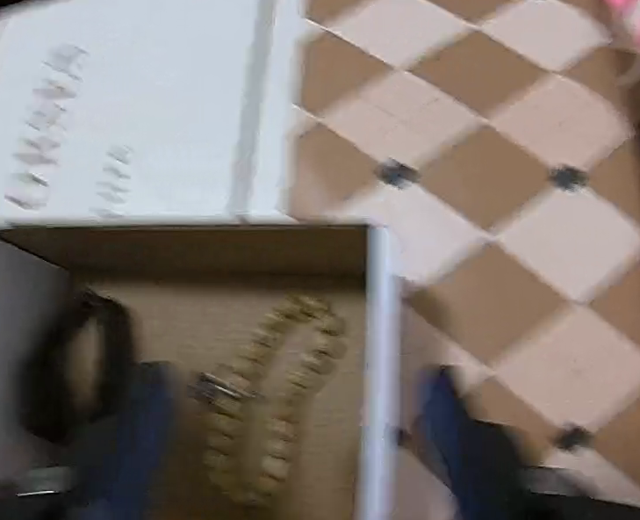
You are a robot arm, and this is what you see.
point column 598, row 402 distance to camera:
21.1 centimetres
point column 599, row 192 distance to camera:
23.4 centimetres
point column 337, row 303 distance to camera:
23.8 centimetres
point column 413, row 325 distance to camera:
23.5 centimetres
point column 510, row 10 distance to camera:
26.8 centimetres
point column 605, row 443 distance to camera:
20.5 centimetres
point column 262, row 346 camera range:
23.9 centimetres
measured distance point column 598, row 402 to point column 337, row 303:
12.6 centimetres
